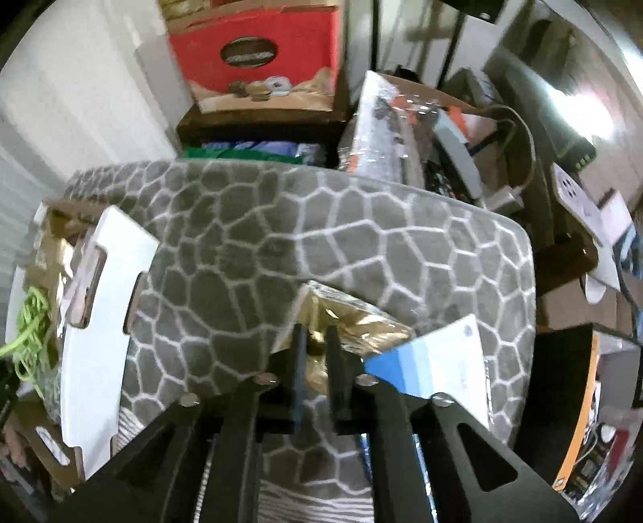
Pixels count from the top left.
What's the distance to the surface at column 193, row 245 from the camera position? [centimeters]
Looks like 17.6 centimeters.
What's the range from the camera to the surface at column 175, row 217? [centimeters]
Roughly 18.4 centimeters from the viewpoint.
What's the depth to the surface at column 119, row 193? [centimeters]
19.7 centimeters, roughly.
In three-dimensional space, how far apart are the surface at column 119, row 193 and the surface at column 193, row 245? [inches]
I get 5.3 inches.
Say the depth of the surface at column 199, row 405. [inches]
It's roughly 2.4 inches from the lens.
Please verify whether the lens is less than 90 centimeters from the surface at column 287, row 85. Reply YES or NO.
YES
